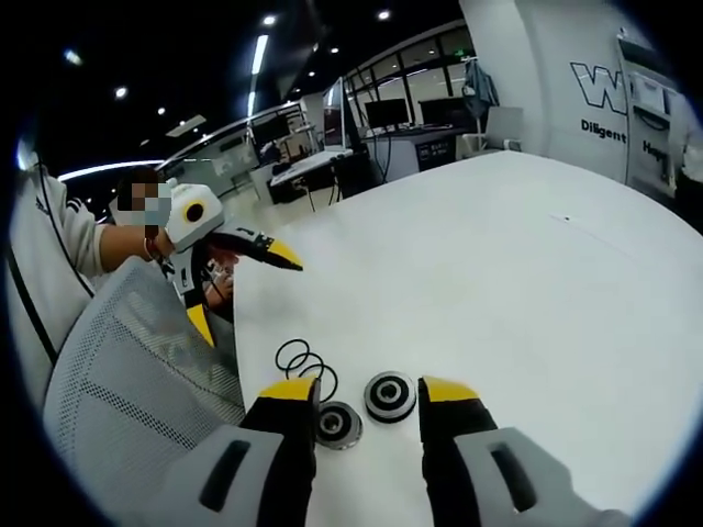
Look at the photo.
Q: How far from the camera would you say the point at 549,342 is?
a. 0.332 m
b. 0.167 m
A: b
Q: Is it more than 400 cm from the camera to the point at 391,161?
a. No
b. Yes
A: a
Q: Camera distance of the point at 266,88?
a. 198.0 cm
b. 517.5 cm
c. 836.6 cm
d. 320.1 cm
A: d
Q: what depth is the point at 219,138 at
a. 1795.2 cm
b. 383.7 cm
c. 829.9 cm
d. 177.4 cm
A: b
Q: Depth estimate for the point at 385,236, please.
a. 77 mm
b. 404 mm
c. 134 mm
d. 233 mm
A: b
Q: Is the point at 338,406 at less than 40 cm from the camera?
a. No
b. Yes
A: b
